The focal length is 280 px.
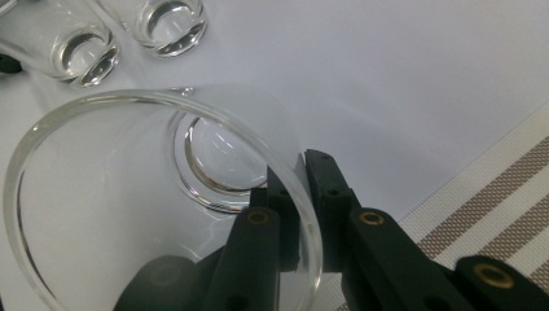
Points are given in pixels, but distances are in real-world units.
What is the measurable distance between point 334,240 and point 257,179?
0.329ft

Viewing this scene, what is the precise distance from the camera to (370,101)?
0.20 m

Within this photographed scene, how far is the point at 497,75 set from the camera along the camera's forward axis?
18.6 cm

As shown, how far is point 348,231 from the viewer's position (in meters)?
0.07

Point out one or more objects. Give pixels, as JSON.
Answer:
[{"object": "tilted glass", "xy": [161, 200]}]

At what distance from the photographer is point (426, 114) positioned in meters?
0.19

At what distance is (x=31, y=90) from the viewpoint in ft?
0.84

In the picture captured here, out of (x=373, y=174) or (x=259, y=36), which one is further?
(x=259, y=36)

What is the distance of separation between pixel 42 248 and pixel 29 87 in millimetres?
176

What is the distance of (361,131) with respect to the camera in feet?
0.63

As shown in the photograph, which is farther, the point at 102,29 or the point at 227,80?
the point at 102,29

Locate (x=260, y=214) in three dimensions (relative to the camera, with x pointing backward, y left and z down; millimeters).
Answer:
(-76, 3, 16)

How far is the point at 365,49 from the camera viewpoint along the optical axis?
0.21 metres

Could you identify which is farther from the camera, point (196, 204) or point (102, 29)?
point (102, 29)

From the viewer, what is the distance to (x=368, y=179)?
0.595 ft

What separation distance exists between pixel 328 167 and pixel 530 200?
0.480 feet

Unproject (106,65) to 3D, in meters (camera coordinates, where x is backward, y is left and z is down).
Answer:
(-0.244, 0.146, -0.079)

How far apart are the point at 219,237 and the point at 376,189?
104 mm
